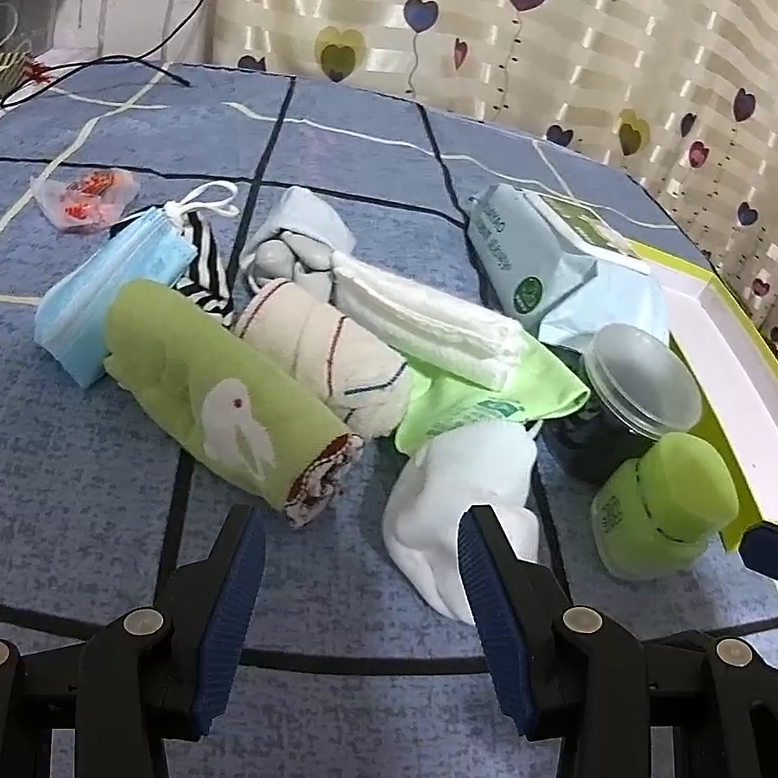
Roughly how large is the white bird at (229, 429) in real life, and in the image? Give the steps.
Physical size ≈ 3.3 cm
Edges: (211, 389), (251, 475)
Apparent size = √((251 − 211)² + (475 − 389)²) = 95 px
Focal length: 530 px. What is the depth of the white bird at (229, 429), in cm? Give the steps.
Depth = focal length × physical size / apparent size = 530 × 3.3 / 95 = 18.4 cm
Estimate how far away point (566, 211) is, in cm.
32.4
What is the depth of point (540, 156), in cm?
60.2
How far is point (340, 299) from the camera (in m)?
0.272
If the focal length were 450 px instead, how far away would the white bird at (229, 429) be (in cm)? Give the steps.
Depth = focal length × physical size / apparent size = 450 × 3.3 / 95 = 15.6 cm
